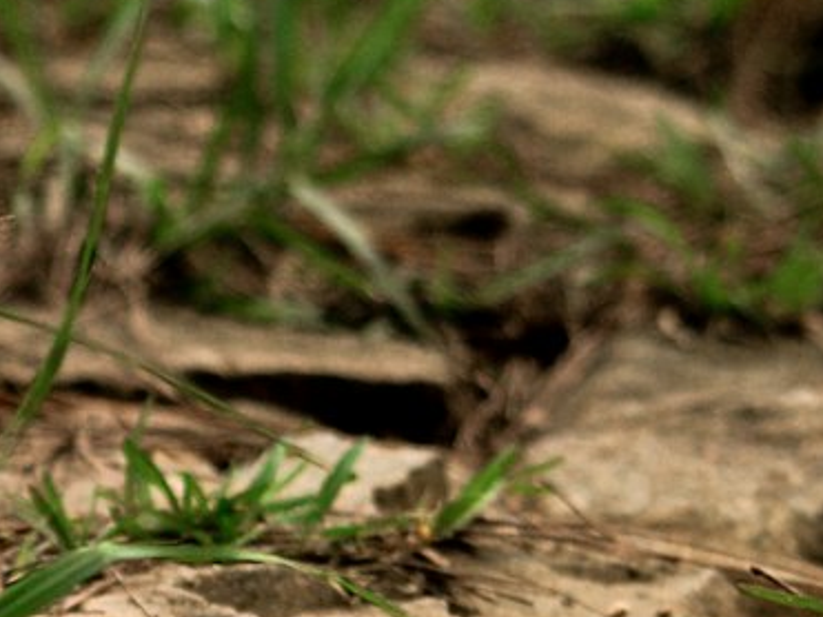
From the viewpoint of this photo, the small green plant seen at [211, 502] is 65.5 in away.
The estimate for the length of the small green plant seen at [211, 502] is 4.8 in.
